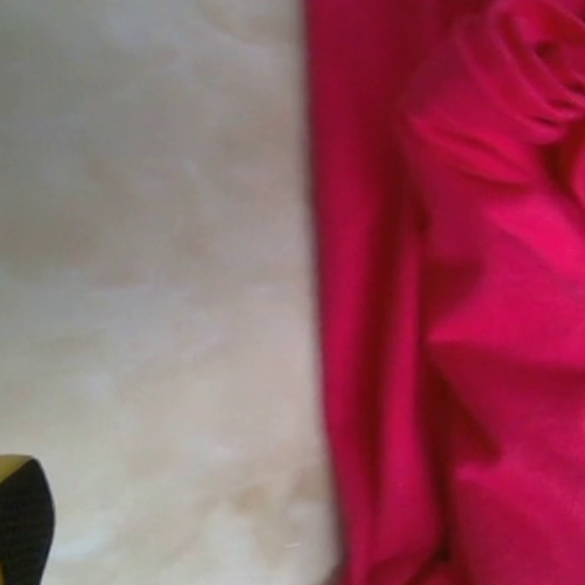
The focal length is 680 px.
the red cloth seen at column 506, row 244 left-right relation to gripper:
right
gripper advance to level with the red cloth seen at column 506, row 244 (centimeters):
7.9
